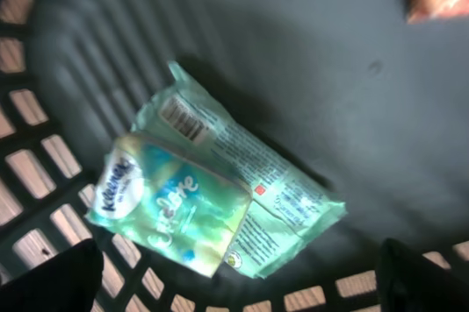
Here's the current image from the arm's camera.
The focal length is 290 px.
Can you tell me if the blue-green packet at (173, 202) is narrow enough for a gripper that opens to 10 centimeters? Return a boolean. True
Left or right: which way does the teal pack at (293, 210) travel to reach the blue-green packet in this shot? left
